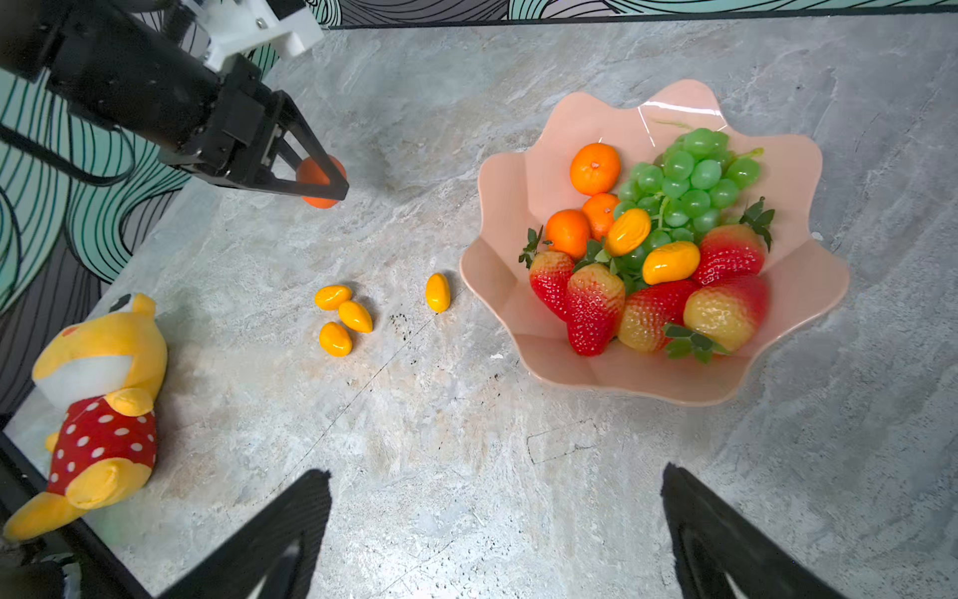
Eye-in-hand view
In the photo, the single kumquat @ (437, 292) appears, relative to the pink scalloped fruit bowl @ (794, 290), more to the left.
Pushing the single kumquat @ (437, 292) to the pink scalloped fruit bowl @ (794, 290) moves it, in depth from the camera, closer
